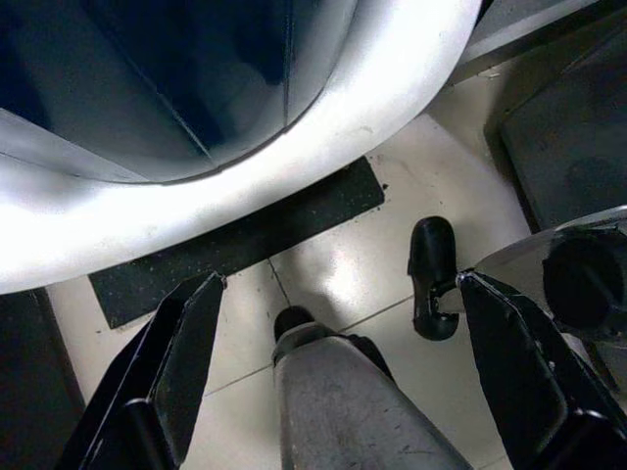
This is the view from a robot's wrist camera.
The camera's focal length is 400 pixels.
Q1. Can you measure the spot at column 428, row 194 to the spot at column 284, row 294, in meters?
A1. Around 0.289m.

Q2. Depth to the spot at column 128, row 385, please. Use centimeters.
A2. About 6.9cm from the camera.

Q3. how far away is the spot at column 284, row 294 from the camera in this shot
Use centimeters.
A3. Close to 65.0cm.

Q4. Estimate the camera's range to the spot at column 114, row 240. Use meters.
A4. Around 0.251m.

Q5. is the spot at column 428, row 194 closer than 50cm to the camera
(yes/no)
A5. no

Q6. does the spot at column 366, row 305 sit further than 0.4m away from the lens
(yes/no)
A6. yes

